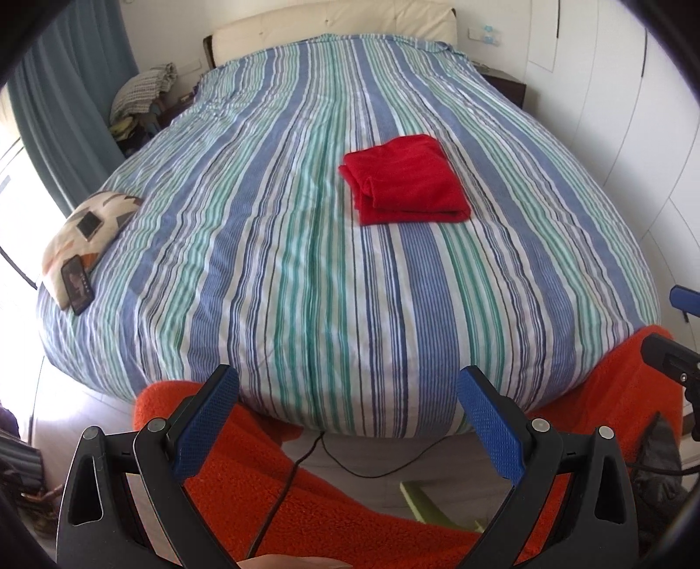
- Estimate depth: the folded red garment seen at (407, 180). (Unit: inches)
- From where the picture was taken, the folded red garment seen at (407, 180) is about 16.1 inches away.
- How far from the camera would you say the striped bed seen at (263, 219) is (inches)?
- From the lens, the striped bed seen at (263, 219) is about 17.4 inches away.
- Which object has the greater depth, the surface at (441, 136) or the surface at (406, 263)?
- In this photo, of the surface at (441, 136) and the surface at (406, 263), the more distant one is the surface at (441, 136).
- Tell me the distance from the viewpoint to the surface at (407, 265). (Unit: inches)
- The z-distance from the camera to the surface at (407, 265) is 14.1 inches.
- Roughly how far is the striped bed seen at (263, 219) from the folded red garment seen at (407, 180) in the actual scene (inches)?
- Going straight from the striped bed seen at (263, 219) to the folded red garment seen at (407, 180) covers 10.0 inches.
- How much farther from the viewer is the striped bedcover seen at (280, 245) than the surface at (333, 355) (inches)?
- The front-to-back separation from the surface at (333, 355) back to the striped bedcover seen at (280, 245) is 3.6 inches.
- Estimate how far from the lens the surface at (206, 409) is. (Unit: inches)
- Along the camera's viewing axis, the surface at (206, 409) is 3.0 inches out.
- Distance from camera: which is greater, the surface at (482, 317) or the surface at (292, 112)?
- Depth comparison of the surface at (482, 317) and the surface at (292, 112): the farther is the surface at (292, 112).
